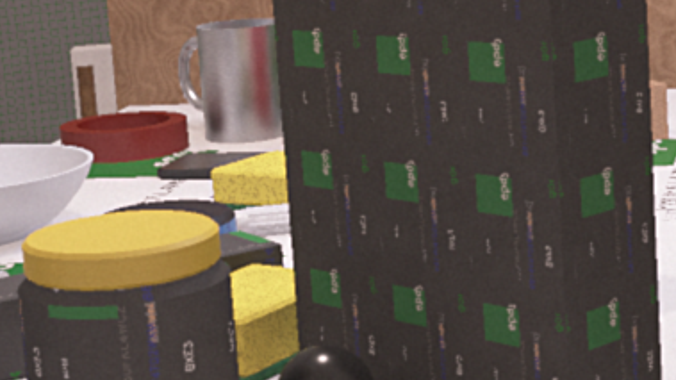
* **pixel (x=79, y=252) observed depth:** 76.1 cm
* **lens-to-pixel (x=209, y=74) distance:** 157.2 cm
* **greater camera distance (pixel (x=264, y=72), pixel (x=332, y=252)):** pixel (x=264, y=72)
* **pixel (x=332, y=252)–pixel (x=209, y=74) distance:** 69.9 cm
* **pixel (x=478, y=198) z distance from camera:** 81.4 cm
* **measured depth of pixel (x=90, y=379):** 76.3 cm
* **direct distance pixel (x=593, y=143)–pixel (x=264, y=72):** 79.9 cm
